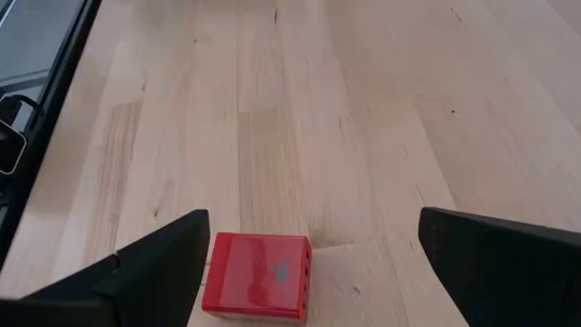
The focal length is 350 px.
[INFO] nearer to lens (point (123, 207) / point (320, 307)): point (320, 307)
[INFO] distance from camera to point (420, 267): 20.5 cm
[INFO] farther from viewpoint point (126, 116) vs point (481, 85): point (126, 116)
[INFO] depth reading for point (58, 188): 29.2 cm
